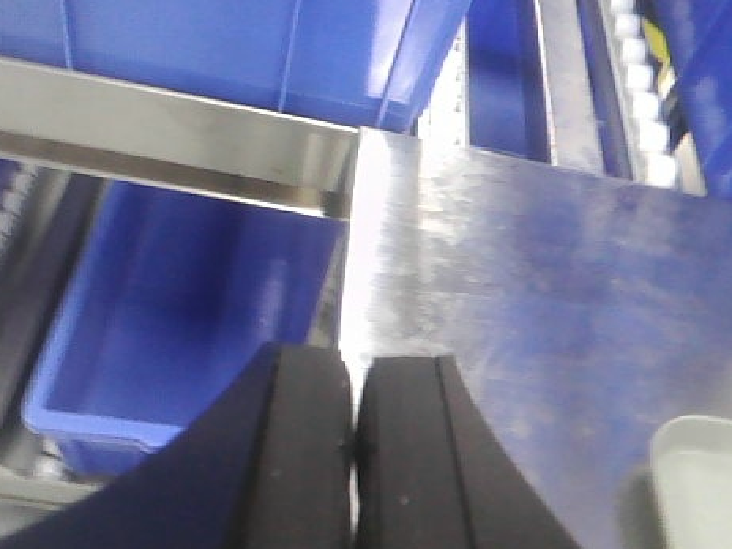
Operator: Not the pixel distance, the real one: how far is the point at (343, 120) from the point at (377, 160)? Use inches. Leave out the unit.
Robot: 2.1
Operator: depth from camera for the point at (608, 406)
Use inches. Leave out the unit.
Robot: 15.7
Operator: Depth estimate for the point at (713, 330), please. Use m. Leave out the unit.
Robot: 0.443
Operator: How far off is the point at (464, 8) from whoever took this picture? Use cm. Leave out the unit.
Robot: 44.6
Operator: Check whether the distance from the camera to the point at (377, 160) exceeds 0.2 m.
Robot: Yep
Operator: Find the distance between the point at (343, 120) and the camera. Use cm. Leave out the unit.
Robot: 53.0
